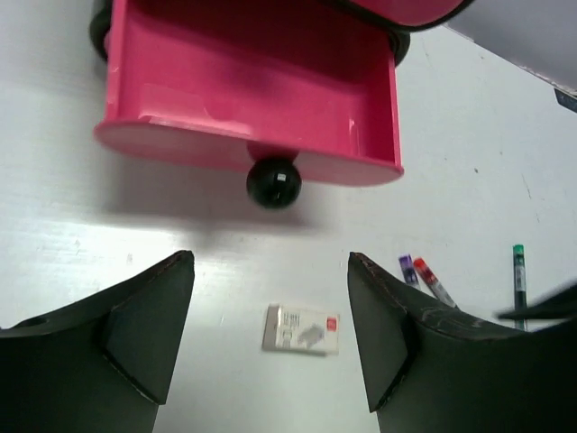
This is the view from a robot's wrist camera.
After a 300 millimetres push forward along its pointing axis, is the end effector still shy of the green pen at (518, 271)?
no
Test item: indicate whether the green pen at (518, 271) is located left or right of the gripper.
right
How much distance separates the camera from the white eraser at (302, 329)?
254 millimetres
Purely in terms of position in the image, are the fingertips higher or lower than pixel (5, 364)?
higher
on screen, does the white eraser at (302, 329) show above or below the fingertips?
below
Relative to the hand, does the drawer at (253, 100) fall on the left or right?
left
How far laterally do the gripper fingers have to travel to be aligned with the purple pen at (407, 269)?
right: 124 millimetres
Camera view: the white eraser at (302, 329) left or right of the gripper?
right
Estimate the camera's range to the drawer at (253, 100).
220 millimetres
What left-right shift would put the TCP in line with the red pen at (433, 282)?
right: 151 millimetres
